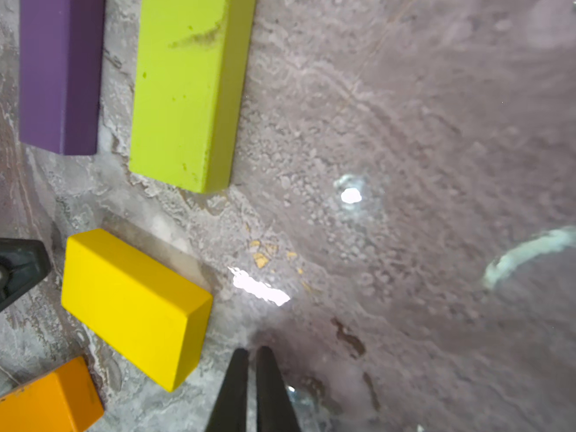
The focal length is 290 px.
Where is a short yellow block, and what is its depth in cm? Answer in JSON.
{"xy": [137, 303], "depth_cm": 10.0}
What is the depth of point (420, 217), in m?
0.073
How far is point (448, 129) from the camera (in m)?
0.069
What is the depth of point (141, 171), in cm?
9.2
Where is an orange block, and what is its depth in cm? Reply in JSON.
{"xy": [42, 408], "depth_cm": 13.9}
